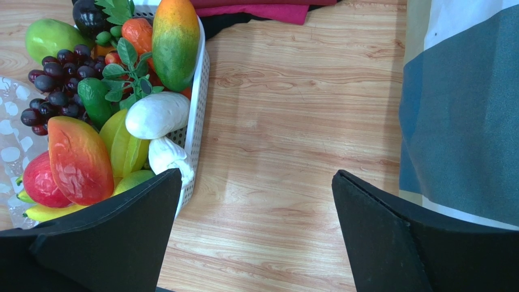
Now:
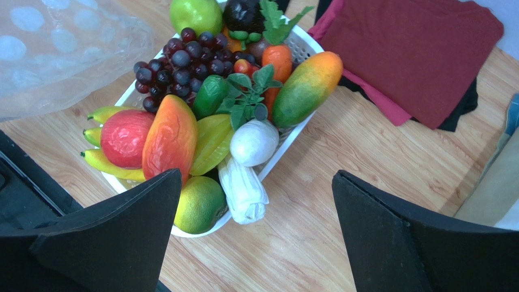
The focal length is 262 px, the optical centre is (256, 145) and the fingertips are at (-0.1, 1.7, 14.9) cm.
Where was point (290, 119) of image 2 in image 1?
[173, 74]
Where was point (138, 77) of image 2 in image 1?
[24, 122]
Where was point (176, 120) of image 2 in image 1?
[62, 134]
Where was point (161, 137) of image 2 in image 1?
[56, 156]
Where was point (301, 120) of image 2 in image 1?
[189, 71]
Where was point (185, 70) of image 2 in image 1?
[56, 90]
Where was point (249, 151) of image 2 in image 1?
[144, 123]
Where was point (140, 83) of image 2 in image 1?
[33, 127]
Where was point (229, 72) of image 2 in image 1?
[102, 71]
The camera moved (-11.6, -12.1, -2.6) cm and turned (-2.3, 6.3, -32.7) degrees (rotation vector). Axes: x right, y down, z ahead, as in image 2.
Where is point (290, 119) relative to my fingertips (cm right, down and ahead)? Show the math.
In image 1: (173, 74)
Lens distortion: small
Without the rotation = (173, 74) rotated by (2.3, -6.3, 32.7) degrees = (198, 17)
Disparity in y = 17 − 119 = -102 px
Pixels from centre = 17 − 145 = -128 px
Depth = (focal length × move down − pixels from centre × move ahead) ÷ disparity = (262 × (-12.1) − (-128) × (-2.6)) ÷ (-102) = (-3170.2 − 332.8) ÷ (-102) = -3503 ÷ (-102) = 34.3 cm
Right of the camera = (x − centre x) × depth ÷ focal length = (290 − 256) × 34.3 ÷ 262 = 4.5 cm
Down from the camera = (y − centre y) × depth ÷ focal length = (119 − 145) × 34.3 ÷ 262 = -3.4 cm
From the fingertips = (right, down, depth) − fingertips = (4.5, -3.4, 34.3) − (-0.1, 1.7, 14.9) = (4.6, -5.1, 19.4) cm
Between the fingers? no
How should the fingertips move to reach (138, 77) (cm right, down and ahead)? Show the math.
In image 1: (24, 122)
Lens distortion: small
Without the rotation = (24, 122) rotated by (2.3, -6.3, 32.7) degrees = (25, -37)
Disparity in y = -37 − 77 = -114 px
Pixels from centre = -37 − 145 = -182 px
Depth = (focal length × move down − pixels from centre × move ahead) ÷ disparity = (262 × (-12.1) − (-182) × (-2.6)) ÷ (-114) = (-3170.2 − 473.2) ÷ (-114) = -3643.4 ÷ (-114) = 32.0 cm
Right of the camera = (x − centre x) × depth ÷ focal length = (138 − 256) × 32.0 ÷ 262 = -14.4 cm
Down from the camera = (y − centre y) × depth ÷ focal length = (77 − 145) × 32.0 ÷ 262 = -8.3 cm
From the fingertips = (right, down, depth) − fingertips = (-14.4, -8.3, 32.0) − (-0.1, 1.7, 14.9) = (-14.3, -10.0, 17.1) cm
Between the fingers? no
